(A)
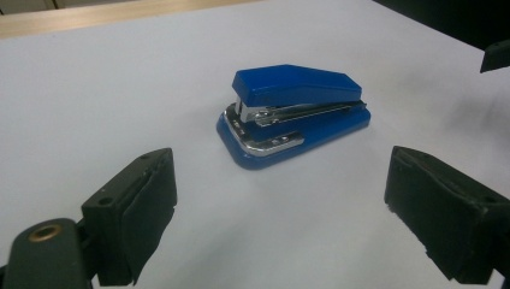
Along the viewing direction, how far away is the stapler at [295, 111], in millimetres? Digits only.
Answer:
197
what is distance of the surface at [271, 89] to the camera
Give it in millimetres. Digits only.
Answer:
161
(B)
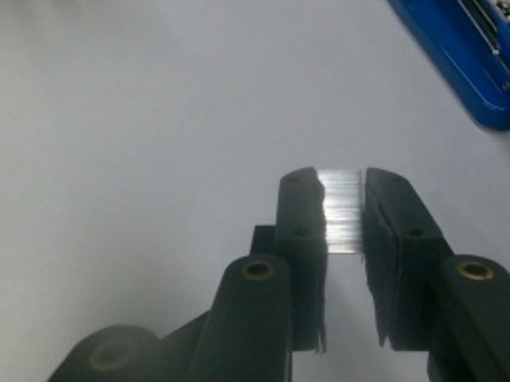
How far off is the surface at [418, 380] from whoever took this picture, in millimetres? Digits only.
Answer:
122
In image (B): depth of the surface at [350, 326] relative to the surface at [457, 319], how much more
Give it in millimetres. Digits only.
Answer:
76
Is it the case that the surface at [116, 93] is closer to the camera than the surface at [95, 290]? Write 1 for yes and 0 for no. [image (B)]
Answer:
0
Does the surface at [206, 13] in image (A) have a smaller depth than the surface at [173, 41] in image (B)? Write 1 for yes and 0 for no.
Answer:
0
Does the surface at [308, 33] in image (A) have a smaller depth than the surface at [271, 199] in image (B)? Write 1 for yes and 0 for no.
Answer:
0
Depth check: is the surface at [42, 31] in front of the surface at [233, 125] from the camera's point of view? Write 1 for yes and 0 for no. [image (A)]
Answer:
0
